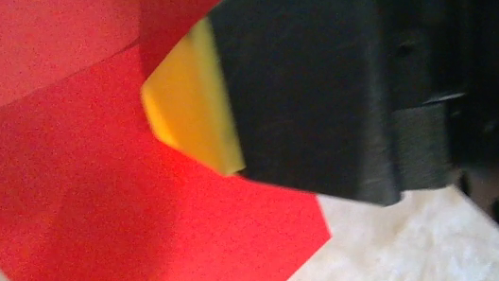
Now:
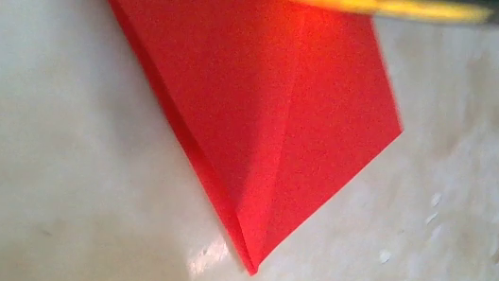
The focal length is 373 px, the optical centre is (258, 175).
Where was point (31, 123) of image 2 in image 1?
out of view
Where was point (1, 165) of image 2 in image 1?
out of view
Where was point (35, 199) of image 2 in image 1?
out of view
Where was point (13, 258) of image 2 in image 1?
out of view
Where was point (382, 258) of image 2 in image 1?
out of view
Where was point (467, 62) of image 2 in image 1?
hidden
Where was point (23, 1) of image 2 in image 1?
out of view
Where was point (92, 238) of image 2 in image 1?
out of view
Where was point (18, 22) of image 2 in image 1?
out of view
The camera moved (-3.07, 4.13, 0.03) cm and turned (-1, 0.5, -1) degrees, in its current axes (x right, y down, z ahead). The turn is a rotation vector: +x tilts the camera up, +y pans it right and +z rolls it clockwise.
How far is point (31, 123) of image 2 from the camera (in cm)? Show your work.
In image 1: out of view, so can't triangulate
Depth ≈ 8.1 cm
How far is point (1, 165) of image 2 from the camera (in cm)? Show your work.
In image 1: out of view, so can't triangulate
Depth ≈ 7.8 cm
